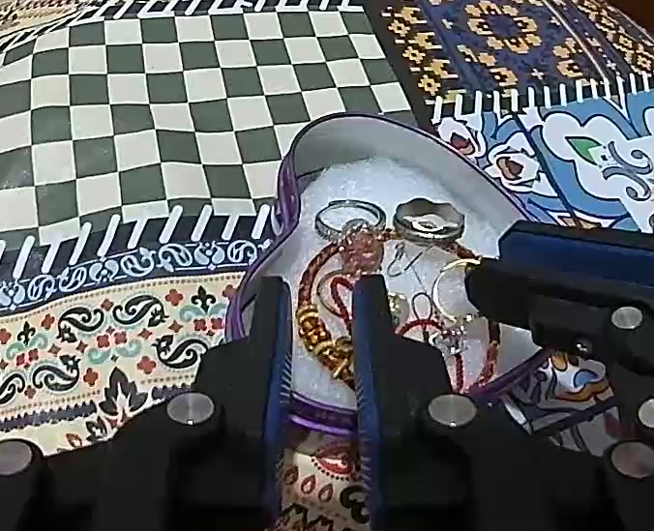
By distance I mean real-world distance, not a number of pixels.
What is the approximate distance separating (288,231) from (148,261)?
0.151ft

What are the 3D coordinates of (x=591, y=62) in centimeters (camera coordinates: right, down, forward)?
(13.8, -10.0, 27.2)

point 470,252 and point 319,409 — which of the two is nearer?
point 319,409

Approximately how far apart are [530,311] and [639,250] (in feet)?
0.101

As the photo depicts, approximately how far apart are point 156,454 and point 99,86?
16.5 centimetres

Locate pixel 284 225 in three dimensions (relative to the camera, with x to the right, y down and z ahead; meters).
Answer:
(-0.011, -0.011, 0.162)

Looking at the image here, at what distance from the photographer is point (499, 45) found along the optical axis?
0.269 m

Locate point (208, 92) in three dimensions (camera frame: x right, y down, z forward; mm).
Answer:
(-45, -64, 214)

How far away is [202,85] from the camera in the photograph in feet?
0.705

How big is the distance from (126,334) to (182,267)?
0.090ft

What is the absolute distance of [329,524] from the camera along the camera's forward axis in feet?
0.484

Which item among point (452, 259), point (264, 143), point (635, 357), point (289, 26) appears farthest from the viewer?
point (289, 26)

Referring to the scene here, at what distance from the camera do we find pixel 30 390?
6.10 inches

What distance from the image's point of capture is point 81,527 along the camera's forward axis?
7.3 centimetres

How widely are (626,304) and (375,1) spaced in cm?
19.8

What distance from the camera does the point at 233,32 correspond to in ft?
0.750

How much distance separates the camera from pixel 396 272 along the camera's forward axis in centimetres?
16.8

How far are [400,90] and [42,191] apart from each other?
0.477ft

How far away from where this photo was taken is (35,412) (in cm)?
15.2

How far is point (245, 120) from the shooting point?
21.4 centimetres

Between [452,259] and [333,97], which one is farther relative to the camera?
[333,97]

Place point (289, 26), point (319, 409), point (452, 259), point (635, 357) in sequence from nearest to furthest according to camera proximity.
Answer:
1. point (635, 357)
2. point (319, 409)
3. point (452, 259)
4. point (289, 26)
